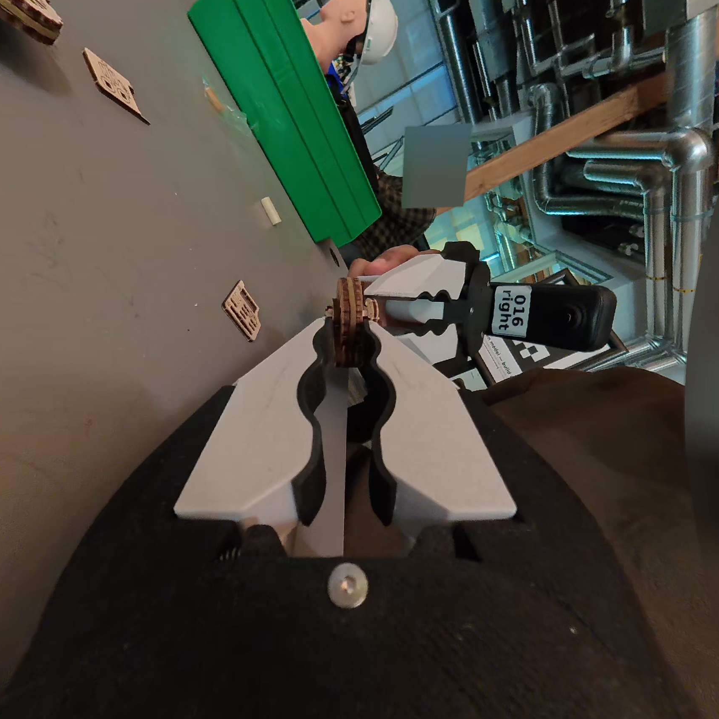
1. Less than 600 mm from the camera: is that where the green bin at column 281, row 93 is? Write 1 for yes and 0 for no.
1
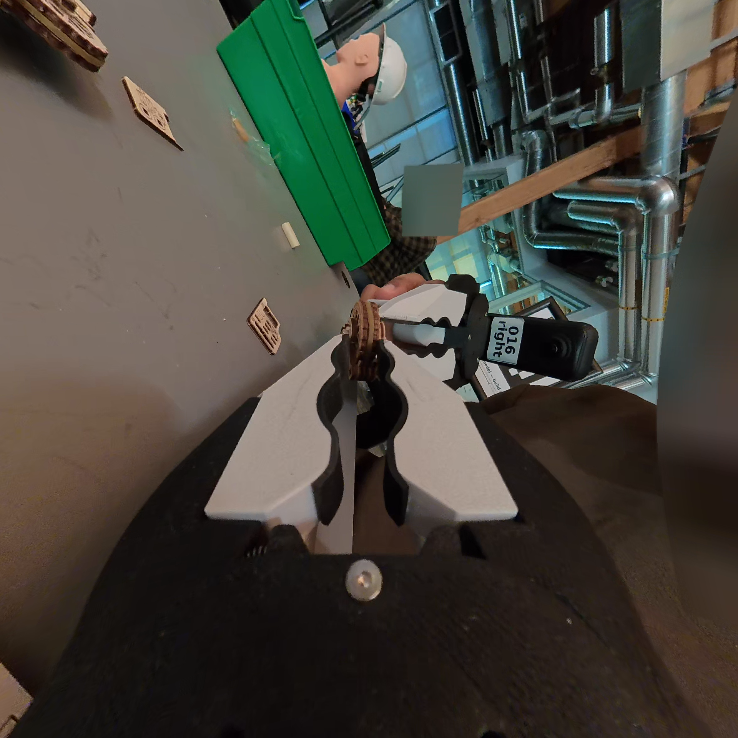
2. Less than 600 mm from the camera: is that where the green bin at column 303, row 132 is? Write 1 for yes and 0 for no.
1
